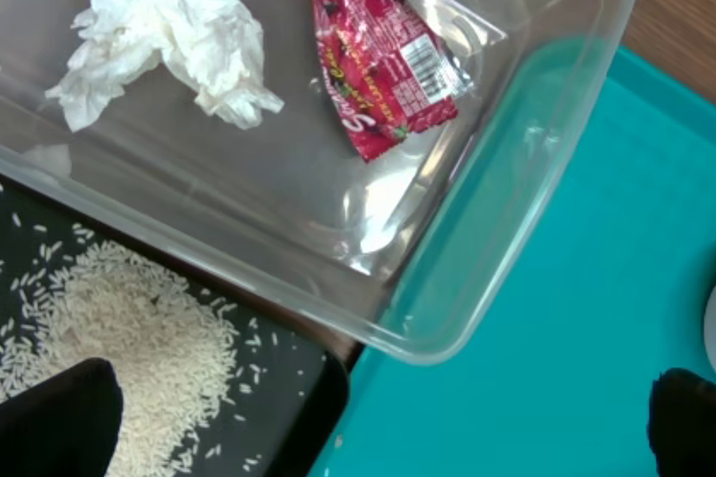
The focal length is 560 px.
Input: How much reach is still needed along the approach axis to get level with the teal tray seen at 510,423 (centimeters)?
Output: 17.0cm
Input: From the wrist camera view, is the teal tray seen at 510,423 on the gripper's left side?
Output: No
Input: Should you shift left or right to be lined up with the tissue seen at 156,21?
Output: Left
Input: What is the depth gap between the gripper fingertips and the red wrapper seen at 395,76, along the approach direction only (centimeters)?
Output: 21.2cm
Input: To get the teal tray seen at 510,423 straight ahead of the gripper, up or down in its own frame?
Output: Down
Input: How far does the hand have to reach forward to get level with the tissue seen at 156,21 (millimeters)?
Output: 180mm
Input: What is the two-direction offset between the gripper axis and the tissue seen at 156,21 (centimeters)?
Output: Left: 10.1cm and up: 3.4cm
